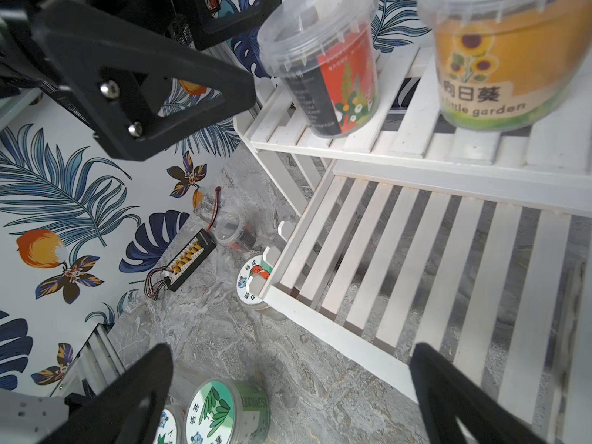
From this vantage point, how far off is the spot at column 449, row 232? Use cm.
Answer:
27.0 centimeters.
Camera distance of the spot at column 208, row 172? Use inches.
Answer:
30.5 inches.
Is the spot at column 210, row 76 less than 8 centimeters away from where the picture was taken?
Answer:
No.
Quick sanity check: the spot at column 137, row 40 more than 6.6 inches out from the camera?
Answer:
No.
